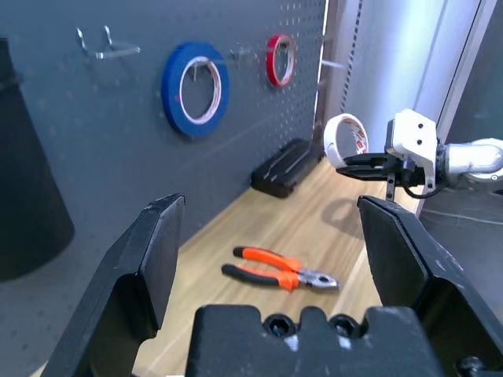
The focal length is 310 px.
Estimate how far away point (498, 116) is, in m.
1.243
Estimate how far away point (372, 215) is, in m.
0.109
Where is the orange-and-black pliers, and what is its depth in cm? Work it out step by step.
Location: (292, 274)
Endpoints: (278, 286), (284, 257)
Size in pixels = √((284 - 278)² + (286 - 257)²) = 30 px
Real size ≈ 4.2 cm
Distance = focal length × real size / size in pixels = 310 × 4.2 / 30 = 43.4 cm
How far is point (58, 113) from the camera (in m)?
0.271
